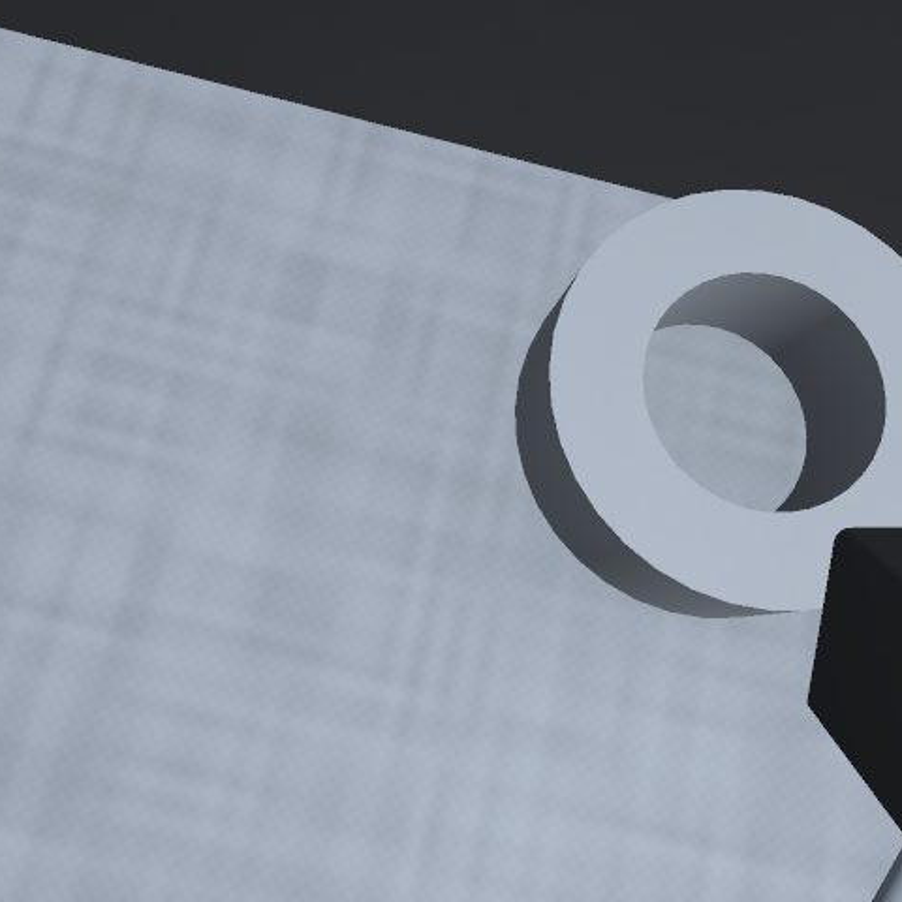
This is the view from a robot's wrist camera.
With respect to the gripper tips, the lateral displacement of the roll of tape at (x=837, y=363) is 6 cm right.
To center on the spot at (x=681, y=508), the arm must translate right.
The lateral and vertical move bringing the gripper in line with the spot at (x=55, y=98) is 5 cm left and 5 cm up.
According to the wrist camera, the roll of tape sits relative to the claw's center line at 2 cm up.
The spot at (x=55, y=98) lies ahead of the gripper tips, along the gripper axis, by 6 cm.
